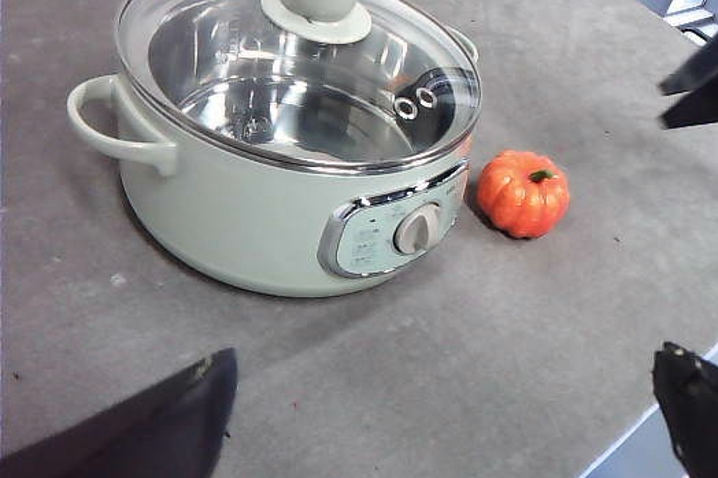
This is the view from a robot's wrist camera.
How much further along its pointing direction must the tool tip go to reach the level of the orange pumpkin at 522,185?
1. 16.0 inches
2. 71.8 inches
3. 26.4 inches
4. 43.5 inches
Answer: 1
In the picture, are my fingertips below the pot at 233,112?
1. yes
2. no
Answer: 1
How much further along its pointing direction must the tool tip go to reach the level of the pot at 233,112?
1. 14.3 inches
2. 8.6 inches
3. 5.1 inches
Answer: 1
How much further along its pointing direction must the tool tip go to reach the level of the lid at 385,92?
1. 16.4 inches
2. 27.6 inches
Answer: 1
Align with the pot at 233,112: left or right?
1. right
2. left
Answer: 2
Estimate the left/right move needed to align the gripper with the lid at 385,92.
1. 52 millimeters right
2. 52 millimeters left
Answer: 2
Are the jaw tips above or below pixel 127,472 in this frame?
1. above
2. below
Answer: 1
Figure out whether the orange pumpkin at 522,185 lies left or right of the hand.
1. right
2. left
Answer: 1
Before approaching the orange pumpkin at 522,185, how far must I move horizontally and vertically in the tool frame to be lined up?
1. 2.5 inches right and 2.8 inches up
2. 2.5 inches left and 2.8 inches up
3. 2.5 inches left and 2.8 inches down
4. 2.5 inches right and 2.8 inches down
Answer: 4
